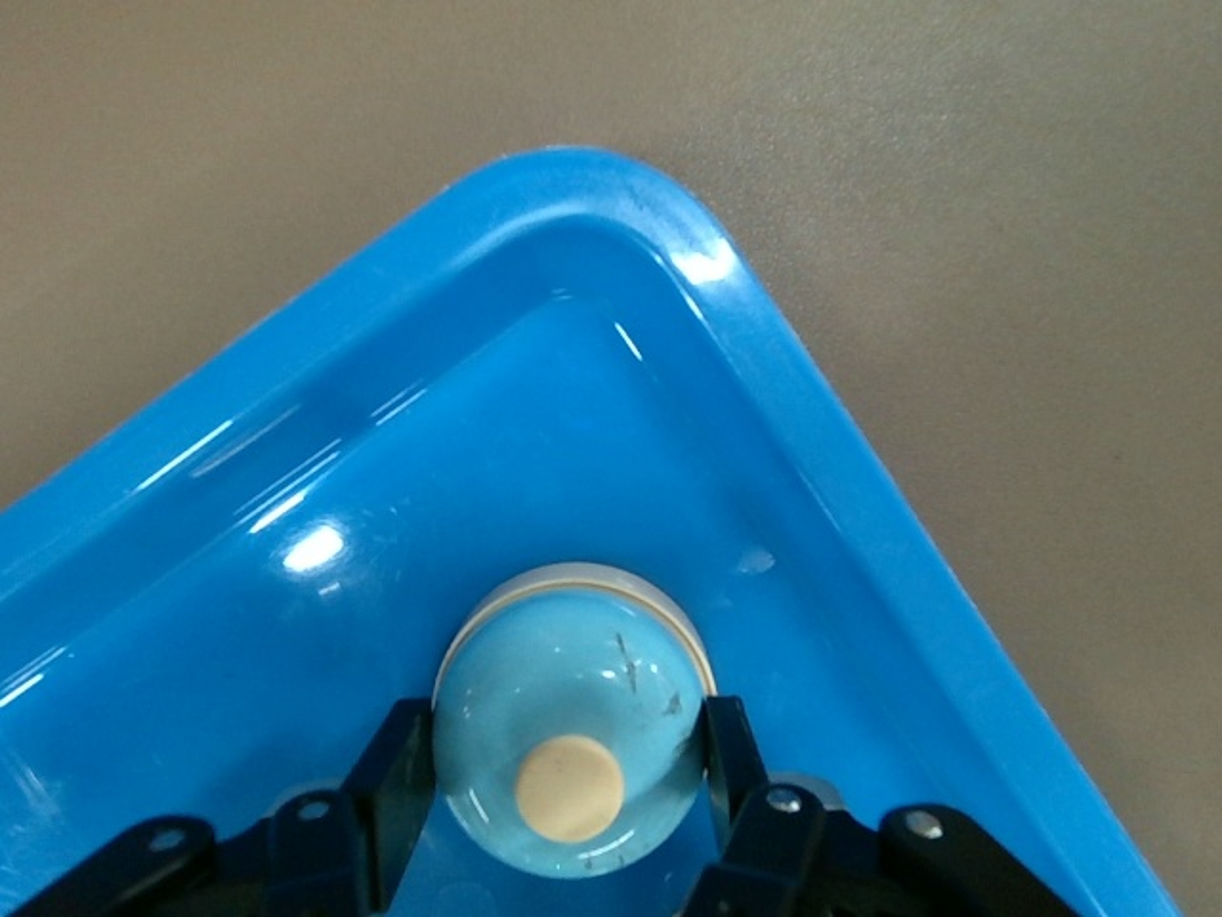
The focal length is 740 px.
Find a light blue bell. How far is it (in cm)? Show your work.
Location: (562, 717)
Edge pixels: (545, 875), (593, 563)
Apparent size = sqrt((593 - 545)**2 + (875 - 563)**2) = 316 px
Real size ~ 6.2 cm
Depth = focal length * real size / apparent size = 740 * 6.2 / 316 = 14.5 cm
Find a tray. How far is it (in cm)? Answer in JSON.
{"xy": [804, 381], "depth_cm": 14.0}
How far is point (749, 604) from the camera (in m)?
0.174
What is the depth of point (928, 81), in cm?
16.6
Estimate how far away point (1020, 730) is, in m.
0.147
